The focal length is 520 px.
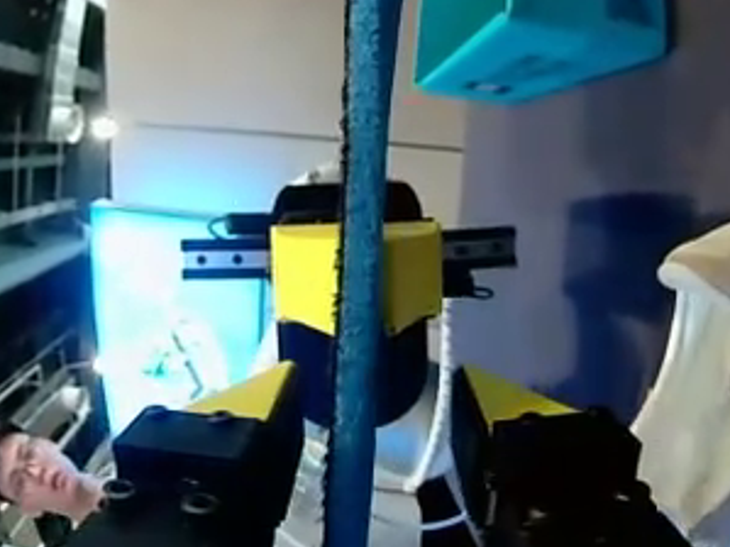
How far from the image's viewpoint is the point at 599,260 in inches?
17.45

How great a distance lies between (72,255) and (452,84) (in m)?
6.45

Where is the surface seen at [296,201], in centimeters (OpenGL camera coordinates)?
(-2.9, 3.1, -21.8)

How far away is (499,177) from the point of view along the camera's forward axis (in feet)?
2.35

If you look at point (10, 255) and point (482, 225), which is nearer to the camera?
point (482, 225)

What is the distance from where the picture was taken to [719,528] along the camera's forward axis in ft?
0.51

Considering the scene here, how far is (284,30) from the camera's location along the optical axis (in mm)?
1599

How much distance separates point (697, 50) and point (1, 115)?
20.837 feet

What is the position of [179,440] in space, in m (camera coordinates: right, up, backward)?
(-0.033, -0.031, -0.085)

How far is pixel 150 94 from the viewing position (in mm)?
1737

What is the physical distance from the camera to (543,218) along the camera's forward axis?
57.2cm

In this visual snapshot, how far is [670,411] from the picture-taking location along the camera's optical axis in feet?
0.73

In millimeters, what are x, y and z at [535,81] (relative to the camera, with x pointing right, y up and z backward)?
(180, 196, -490)

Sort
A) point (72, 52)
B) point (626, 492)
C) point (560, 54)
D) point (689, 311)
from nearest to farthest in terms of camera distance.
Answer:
point (626, 492)
point (689, 311)
point (560, 54)
point (72, 52)

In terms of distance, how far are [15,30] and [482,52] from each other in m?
6.13

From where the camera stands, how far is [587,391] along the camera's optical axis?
17.71 inches

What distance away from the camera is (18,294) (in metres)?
5.05

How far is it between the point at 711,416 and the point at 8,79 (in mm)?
6445

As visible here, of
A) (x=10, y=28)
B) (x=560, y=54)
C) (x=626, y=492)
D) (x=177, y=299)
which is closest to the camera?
(x=626, y=492)

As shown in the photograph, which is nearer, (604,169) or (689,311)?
(689,311)

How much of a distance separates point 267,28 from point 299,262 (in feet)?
5.57

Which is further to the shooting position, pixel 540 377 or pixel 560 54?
pixel 540 377

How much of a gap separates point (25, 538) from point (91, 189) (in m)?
4.68
